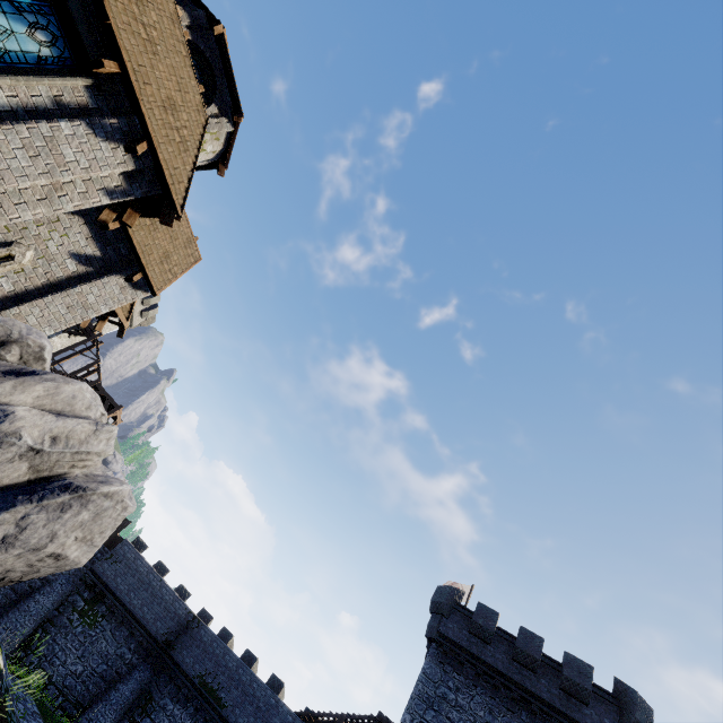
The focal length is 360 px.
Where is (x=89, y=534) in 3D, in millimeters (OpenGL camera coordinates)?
(-5296, -3380, -7047)

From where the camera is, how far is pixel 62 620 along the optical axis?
81.1 feet

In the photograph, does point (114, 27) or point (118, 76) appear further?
point (118, 76)

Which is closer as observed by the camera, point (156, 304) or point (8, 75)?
point (8, 75)

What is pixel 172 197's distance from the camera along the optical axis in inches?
341

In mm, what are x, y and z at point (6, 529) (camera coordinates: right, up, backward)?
(-5571, -2630, -5668)

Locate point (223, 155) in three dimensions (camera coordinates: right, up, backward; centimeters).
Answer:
(-575, 856, -1501)

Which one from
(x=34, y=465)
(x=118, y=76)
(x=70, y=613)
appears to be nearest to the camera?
(x=34, y=465)

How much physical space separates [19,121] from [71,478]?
6.51 meters

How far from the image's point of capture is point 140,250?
36.8 ft

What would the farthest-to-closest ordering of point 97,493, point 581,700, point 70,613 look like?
point 70,613, point 581,700, point 97,493

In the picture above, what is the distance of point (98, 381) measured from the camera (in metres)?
31.0

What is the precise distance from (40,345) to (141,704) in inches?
1192

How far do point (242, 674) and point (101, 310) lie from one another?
26.7 meters

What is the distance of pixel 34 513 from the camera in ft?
19.4

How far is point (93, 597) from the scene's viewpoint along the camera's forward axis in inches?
1023

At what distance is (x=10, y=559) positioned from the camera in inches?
239

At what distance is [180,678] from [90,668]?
5924 mm

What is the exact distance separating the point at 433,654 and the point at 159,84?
2926 centimetres

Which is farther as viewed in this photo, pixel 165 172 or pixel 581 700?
pixel 581 700

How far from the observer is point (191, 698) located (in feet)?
79.4

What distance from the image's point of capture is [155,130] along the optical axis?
8.22m

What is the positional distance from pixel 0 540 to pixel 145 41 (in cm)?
1033
